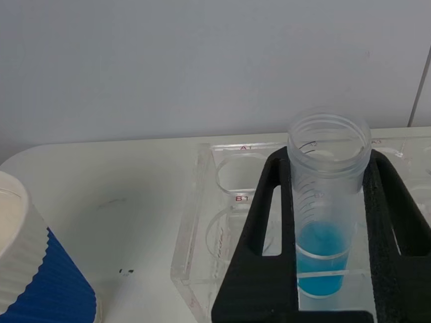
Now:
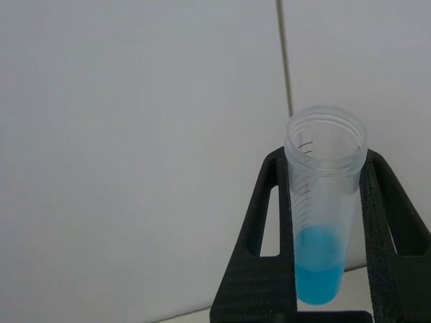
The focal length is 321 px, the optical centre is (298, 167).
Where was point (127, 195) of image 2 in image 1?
out of view
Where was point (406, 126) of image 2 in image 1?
out of view
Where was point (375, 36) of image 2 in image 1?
out of view
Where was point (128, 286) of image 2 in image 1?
[164, 57]
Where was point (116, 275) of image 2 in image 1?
[149, 28]
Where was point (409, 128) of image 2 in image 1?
out of view
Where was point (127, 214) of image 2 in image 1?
out of view
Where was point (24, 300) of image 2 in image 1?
[17, 38]
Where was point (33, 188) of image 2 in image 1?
out of view
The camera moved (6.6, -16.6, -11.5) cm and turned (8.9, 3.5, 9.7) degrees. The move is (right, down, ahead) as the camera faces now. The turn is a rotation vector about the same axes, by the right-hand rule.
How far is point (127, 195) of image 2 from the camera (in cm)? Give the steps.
Match in image 1: out of view, so can't triangulate
Depth by eye ≈ 29.8 cm
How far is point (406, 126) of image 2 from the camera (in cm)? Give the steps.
Match in image 1: out of view, so can't triangulate
Depth by eye ≈ 34.0 cm
